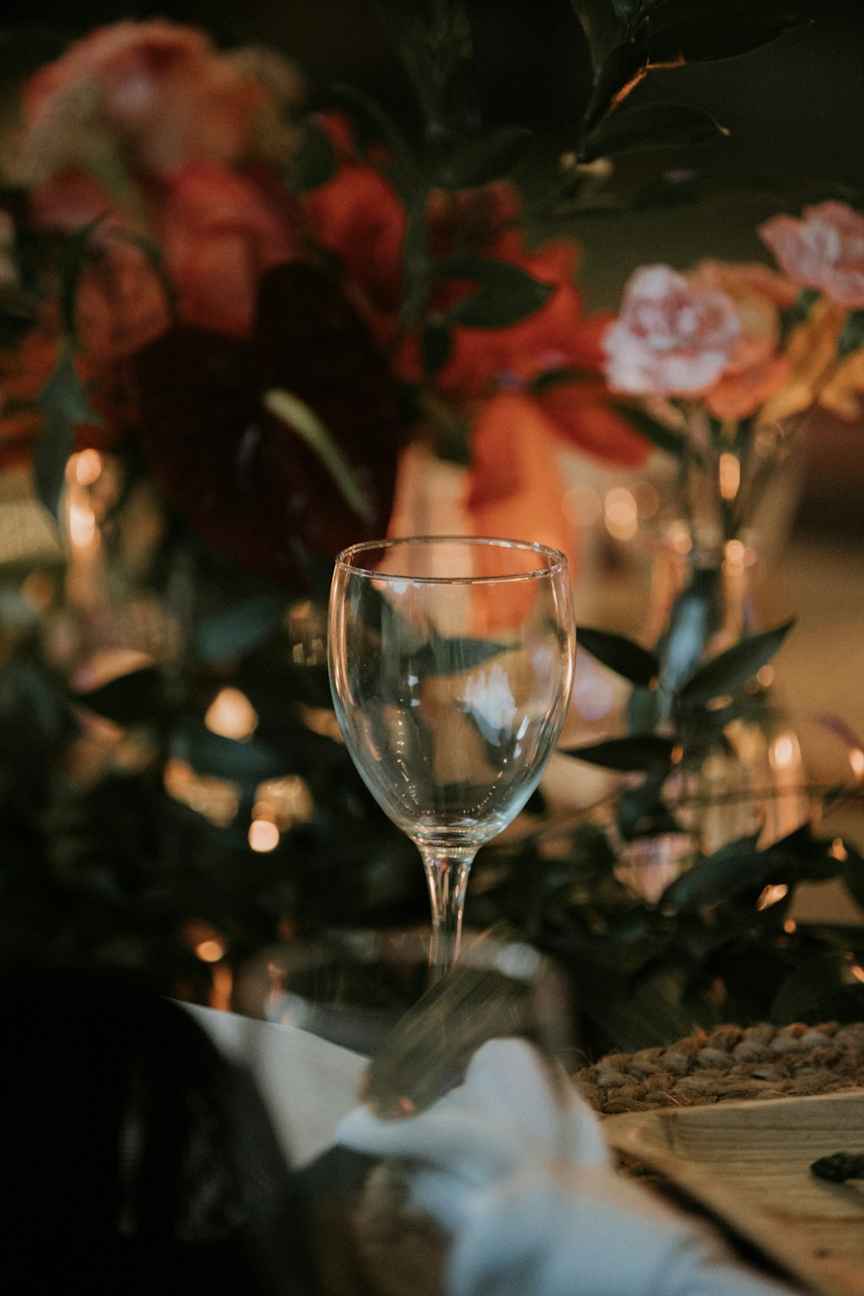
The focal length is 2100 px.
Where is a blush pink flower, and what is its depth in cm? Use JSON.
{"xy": [148, 103], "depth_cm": 84.8}
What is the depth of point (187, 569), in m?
0.877
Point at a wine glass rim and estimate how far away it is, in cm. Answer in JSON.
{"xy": [449, 580], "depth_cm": 57.7}
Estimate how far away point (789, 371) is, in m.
0.768
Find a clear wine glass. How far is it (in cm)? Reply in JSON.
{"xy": [449, 692], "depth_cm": 57.8}
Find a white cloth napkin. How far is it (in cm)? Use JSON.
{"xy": [290, 1077], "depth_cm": 57.0}
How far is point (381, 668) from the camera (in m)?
0.581
